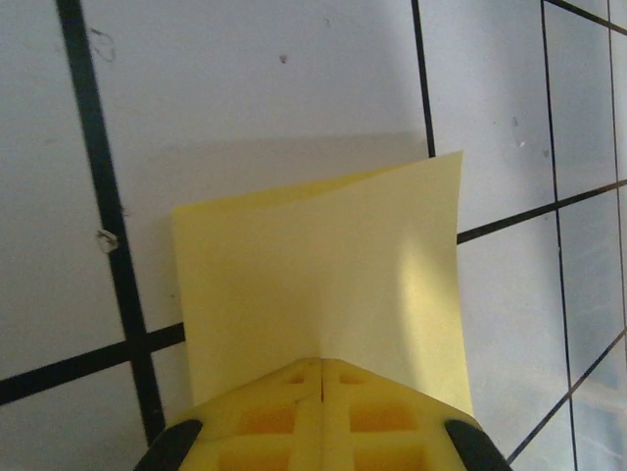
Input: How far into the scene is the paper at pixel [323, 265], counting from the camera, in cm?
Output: 9.9cm
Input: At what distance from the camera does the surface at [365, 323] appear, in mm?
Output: 108mm
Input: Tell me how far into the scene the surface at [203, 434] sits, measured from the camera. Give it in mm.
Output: 61mm
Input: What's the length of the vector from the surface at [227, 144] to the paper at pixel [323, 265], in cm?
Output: 3.7cm
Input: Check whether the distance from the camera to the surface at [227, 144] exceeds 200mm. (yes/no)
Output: no
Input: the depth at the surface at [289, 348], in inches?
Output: 3.6in
